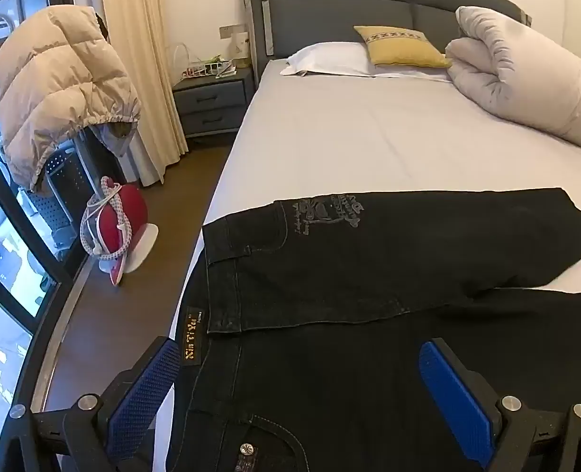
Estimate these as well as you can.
I'd like to know which is nearer the camera: the spot at pixel (383, 254) or the spot at pixel (256, 337).
the spot at pixel (256, 337)
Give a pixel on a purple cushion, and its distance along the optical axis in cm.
I can't tell, because I don't see any purple cushion.
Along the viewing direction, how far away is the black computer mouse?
There isn't a black computer mouse in this view.
